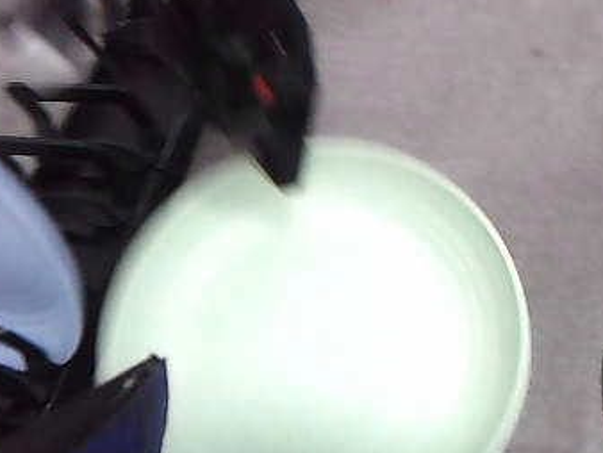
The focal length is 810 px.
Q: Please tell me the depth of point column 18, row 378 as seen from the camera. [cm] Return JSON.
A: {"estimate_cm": 51.0}
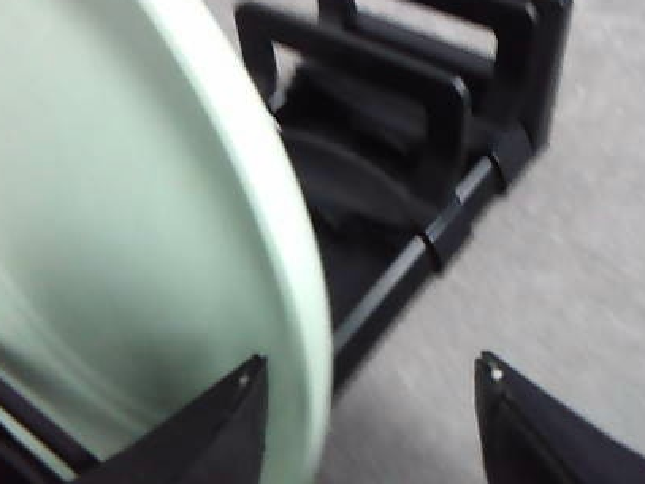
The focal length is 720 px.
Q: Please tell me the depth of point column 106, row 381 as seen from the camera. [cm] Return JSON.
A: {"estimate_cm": 20.3}
